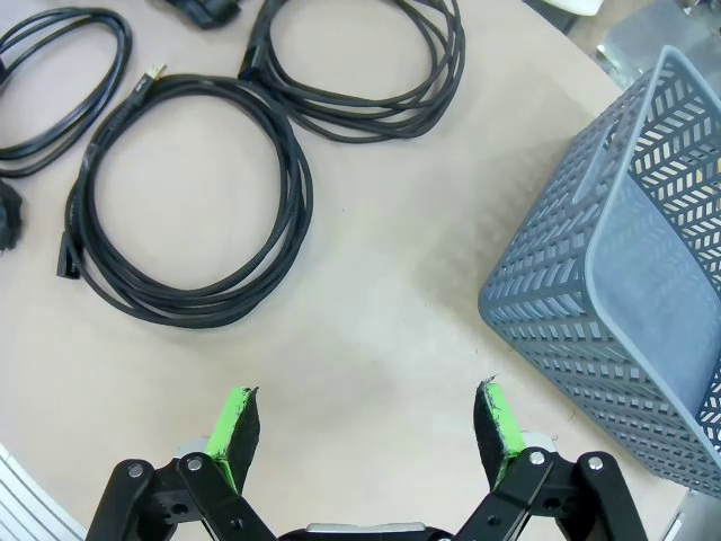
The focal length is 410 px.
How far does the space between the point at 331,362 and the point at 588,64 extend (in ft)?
1.226

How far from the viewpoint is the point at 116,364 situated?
22.4 centimetres

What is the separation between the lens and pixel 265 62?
10.04 inches

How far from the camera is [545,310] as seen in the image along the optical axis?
0.185 m

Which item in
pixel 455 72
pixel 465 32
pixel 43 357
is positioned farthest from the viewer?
pixel 465 32

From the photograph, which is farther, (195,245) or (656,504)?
(656,504)

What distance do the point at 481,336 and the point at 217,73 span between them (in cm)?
26.7

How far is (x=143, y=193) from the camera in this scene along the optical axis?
24.1 centimetres

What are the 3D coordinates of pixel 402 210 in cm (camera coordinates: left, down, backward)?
(-2.8, -4.7, -26.9)

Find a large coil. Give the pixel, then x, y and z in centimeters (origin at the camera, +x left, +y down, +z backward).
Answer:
(294,197), at (4.1, -5.1, -24.6)

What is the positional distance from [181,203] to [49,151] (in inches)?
5.03

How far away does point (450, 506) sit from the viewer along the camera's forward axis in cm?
24.7

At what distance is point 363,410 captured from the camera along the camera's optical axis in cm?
24.7

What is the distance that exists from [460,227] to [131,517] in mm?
254

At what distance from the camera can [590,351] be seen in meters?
0.179

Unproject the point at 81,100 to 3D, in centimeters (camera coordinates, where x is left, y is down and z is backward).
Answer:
(21.6, -13.8, -24.0)

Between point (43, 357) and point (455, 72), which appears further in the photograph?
point (455, 72)

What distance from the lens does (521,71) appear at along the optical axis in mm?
307
